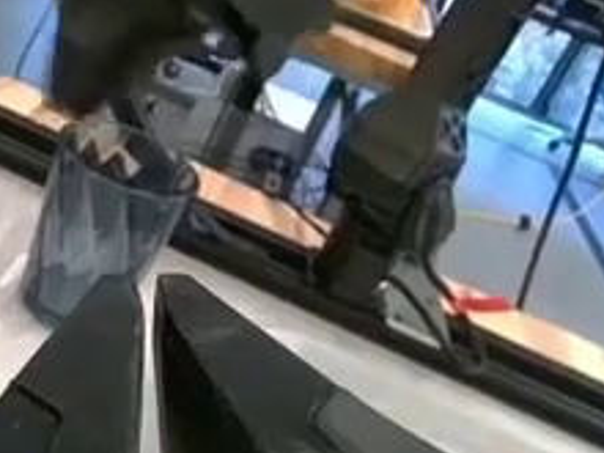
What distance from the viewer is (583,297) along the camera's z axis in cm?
354.4

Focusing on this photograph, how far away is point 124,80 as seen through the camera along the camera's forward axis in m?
0.414

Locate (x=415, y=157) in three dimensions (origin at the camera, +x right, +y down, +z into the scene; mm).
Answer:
(73, -48, 642)

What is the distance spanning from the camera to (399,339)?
71.1cm

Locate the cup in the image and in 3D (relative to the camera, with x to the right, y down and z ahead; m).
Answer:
(119, 218), at (-0.105, -0.004, 0.509)

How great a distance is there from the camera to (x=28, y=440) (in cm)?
6.4

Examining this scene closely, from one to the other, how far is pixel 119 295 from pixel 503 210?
3.923m

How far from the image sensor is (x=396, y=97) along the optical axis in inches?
25.45

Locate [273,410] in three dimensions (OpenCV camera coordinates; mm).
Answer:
(-3, 14, 72)

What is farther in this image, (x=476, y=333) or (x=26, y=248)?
(x=476, y=333)

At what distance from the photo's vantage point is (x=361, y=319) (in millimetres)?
707

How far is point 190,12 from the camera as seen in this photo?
39.4cm

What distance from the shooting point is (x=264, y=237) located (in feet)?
2.440

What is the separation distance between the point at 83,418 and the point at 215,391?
1.2 centimetres

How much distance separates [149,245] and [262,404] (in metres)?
0.466

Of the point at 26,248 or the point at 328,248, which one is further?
the point at 328,248

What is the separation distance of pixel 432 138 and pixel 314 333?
161 mm

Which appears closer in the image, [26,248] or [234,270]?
[26,248]
